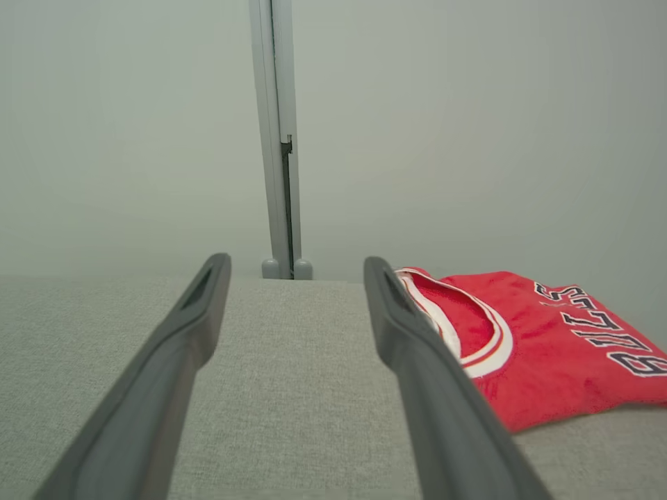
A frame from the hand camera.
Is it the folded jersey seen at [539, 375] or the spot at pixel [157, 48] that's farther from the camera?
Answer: the spot at pixel [157, 48]
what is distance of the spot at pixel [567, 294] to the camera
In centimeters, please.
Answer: 39.2 cm
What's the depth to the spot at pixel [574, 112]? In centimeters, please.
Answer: 57.0 cm
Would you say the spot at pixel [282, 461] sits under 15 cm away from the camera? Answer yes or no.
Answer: no
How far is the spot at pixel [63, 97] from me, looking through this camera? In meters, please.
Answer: 0.581 m
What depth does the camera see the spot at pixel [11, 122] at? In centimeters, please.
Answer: 60.4 cm
